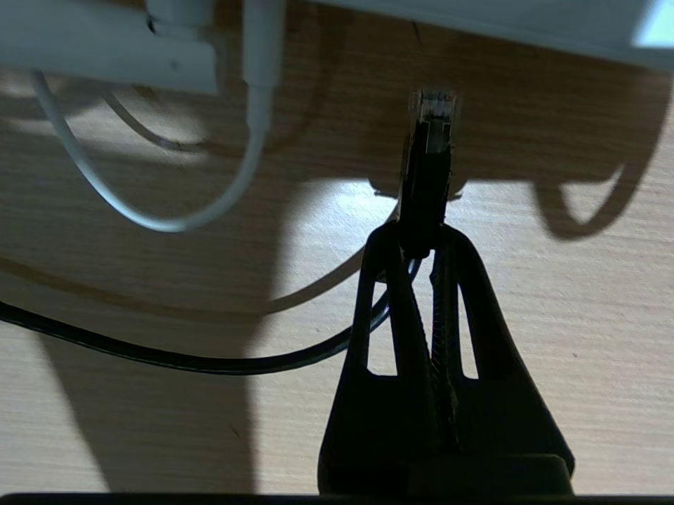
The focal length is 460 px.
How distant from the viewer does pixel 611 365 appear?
0.167m

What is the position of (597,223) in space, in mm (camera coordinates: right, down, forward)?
(81, -9, 135)

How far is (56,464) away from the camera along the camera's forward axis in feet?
0.775

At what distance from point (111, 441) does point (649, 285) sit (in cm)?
23.8

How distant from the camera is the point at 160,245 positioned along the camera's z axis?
0.155m

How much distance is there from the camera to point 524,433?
0.071 metres

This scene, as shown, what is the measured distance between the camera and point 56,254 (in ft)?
0.528

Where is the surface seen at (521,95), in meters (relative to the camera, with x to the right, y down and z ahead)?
(0.049, -0.042, 0.117)

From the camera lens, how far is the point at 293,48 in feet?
0.382

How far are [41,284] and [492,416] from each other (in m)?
0.161

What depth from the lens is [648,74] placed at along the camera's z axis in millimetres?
110

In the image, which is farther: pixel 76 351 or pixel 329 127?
pixel 76 351

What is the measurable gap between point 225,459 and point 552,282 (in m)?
0.172

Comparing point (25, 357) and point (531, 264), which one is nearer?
point (531, 264)

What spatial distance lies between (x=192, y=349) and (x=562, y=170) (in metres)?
0.147

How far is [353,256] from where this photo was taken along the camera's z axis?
151mm

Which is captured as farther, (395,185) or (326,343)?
(326,343)
